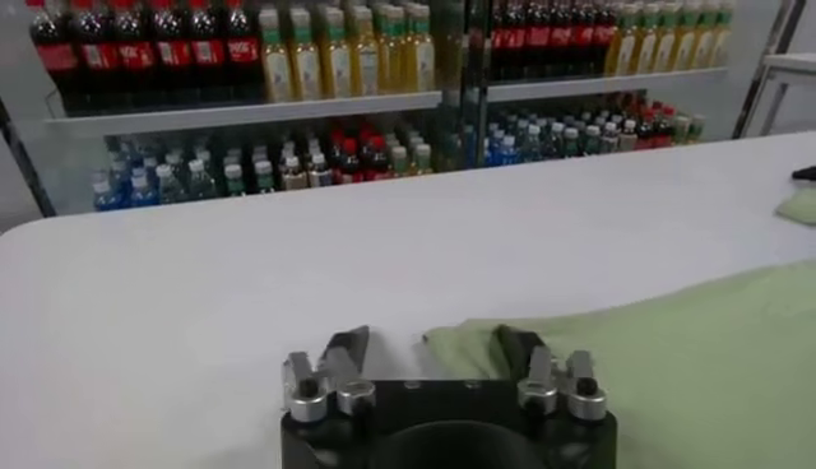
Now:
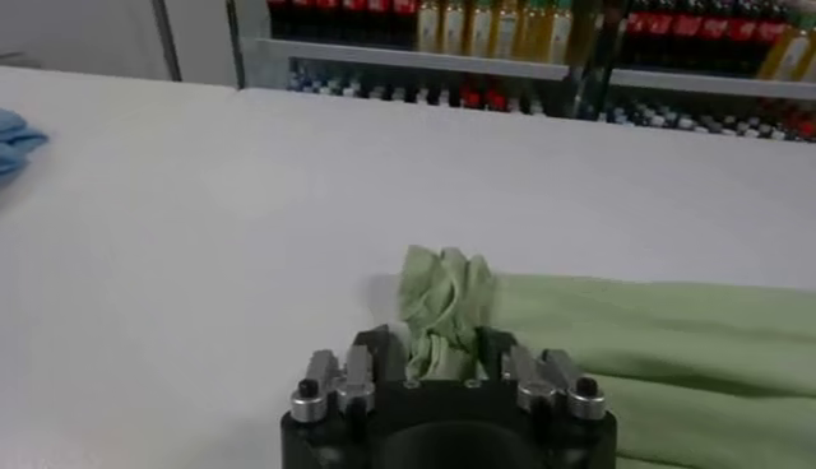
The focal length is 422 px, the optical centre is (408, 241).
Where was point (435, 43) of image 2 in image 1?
[291, 91]
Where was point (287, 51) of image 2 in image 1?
[98, 129]
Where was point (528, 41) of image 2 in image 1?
[393, 72]
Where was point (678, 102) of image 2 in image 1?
[541, 107]
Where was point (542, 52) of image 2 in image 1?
[410, 81]
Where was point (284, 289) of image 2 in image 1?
out of view
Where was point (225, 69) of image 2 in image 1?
[9, 161]
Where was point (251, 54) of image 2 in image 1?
[42, 141]
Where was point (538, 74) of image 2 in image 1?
[411, 105]
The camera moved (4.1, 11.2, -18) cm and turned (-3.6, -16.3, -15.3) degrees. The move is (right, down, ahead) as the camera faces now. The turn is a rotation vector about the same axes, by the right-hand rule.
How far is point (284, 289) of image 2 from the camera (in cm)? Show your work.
In image 1: out of view, so can't triangulate
Depth by eye ≈ 29.2 cm
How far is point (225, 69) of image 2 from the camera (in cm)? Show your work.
In image 1: (9, 161)
Lens distortion: small
Corrected for the turn = (9, 161) rotated by (3.6, 16.3, 15.3) degrees = (217, 78)
Shift in y = 78 − 69 = 9 px, too small to triangulate
Depth by eye ≈ 191.3 cm
